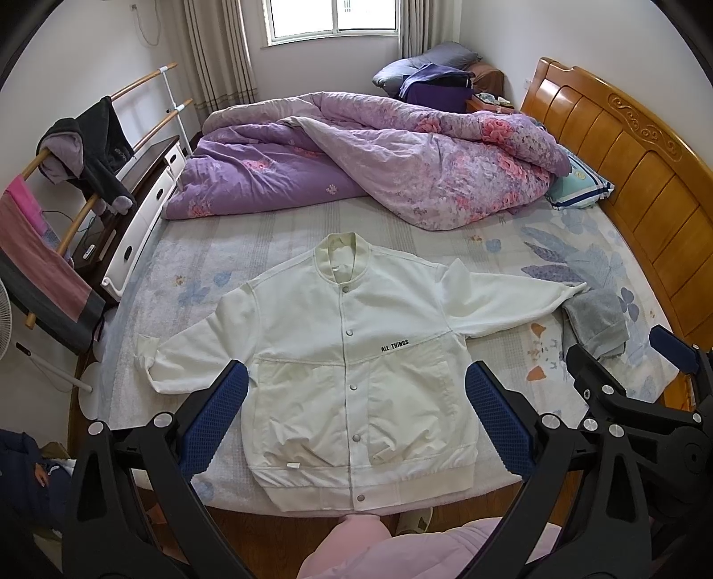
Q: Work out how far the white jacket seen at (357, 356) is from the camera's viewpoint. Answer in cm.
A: I'd say 60.1 centimeters.
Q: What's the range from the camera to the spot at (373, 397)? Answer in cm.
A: Looks like 54.3 centimeters.
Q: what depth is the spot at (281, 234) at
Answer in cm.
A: The depth is 84.5 centimeters.
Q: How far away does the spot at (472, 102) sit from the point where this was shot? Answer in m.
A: Looks like 1.683 meters.
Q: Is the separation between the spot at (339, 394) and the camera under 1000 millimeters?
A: yes
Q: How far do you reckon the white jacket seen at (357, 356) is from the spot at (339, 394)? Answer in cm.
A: Roughly 9.6 centimeters.
